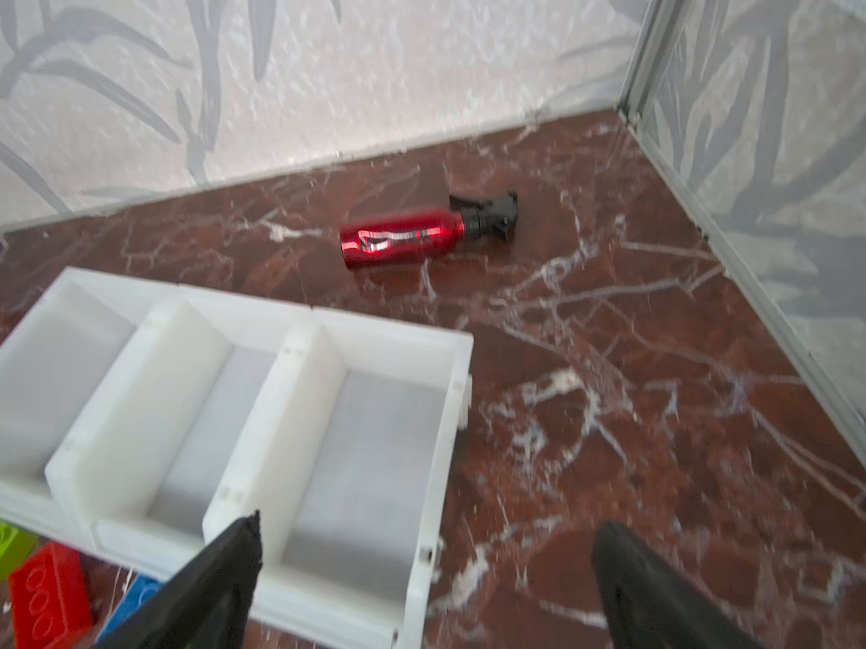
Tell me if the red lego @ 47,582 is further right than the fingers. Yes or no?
no
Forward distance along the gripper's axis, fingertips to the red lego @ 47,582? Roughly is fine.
4 in
